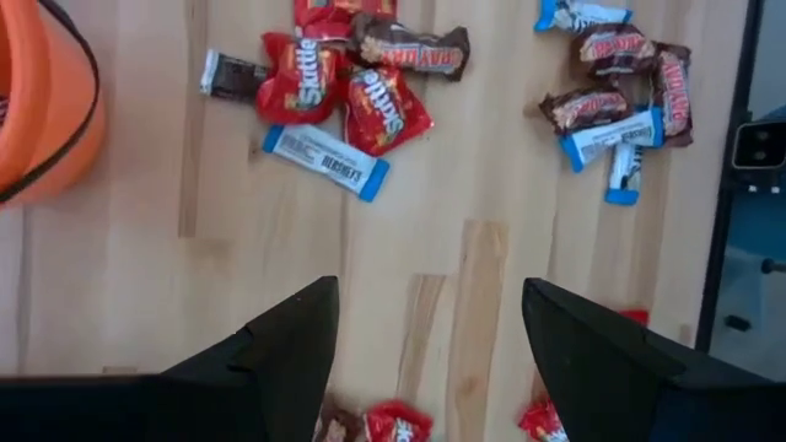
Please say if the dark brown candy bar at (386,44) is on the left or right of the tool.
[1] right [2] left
2
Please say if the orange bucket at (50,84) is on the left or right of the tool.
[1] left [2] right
1
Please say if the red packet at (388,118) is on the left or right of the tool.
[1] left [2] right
1
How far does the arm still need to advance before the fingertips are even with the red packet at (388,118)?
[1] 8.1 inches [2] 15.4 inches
1
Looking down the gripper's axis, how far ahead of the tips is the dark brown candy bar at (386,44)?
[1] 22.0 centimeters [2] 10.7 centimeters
1
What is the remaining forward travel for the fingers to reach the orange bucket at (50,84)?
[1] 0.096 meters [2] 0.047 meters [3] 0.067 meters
3
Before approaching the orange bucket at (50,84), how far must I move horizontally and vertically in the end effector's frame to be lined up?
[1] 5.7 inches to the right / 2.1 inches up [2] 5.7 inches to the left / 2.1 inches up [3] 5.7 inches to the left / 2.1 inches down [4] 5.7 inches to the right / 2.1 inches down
2
